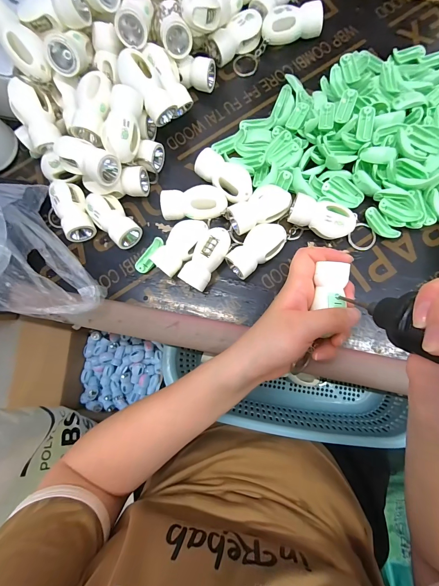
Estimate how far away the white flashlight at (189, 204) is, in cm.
29.7
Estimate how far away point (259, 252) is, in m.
0.275
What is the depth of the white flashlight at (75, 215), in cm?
29.8
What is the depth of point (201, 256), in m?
0.273
